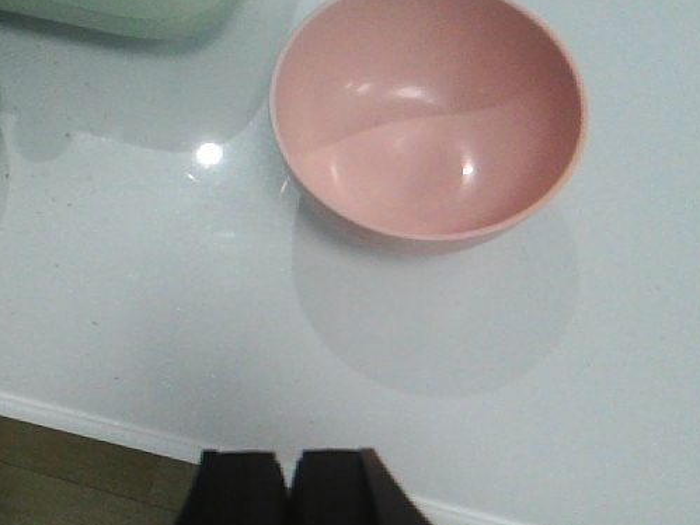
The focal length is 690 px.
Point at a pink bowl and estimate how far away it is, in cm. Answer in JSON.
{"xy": [428, 114], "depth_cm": 34.8}
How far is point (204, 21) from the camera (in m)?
0.369
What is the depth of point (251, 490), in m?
0.094
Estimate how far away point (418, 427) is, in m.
0.307
